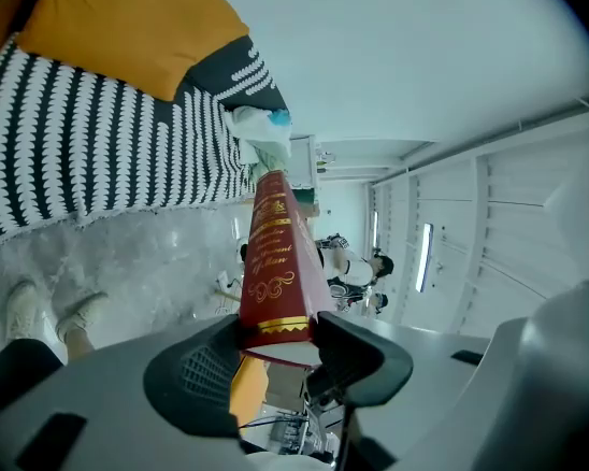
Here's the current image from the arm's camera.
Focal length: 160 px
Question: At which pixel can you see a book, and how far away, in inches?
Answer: (273, 268), 4.1 in

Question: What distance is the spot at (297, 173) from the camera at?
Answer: 62.6 in

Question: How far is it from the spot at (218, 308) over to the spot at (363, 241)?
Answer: 186.8 in

